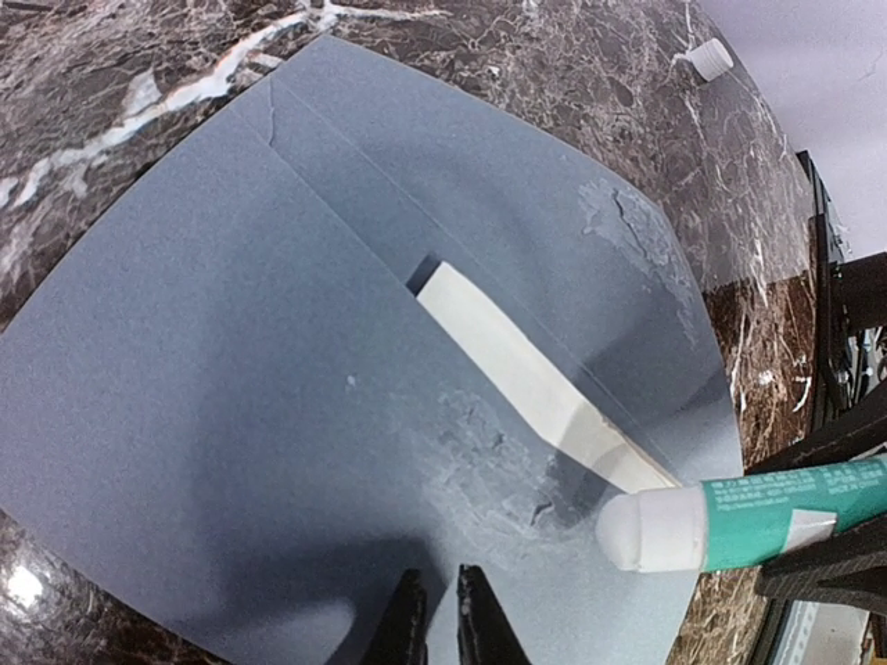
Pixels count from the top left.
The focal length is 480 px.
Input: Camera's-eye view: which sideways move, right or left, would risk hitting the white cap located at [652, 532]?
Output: right
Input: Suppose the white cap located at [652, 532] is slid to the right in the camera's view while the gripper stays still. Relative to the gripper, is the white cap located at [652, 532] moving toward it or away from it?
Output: away from it
